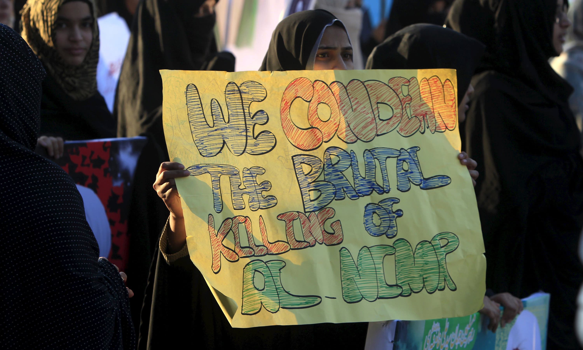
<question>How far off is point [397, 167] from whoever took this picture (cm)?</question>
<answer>196.4 cm</answer>
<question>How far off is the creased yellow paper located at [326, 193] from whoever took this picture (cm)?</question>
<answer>191.1 cm</answer>
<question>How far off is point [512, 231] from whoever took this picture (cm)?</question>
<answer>285.7 cm</answer>
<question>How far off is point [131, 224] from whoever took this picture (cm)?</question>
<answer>252.6 cm</answer>
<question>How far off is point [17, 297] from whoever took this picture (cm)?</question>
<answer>159.0 cm</answer>
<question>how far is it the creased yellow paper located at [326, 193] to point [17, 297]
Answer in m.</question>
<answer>0.689 m</answer>
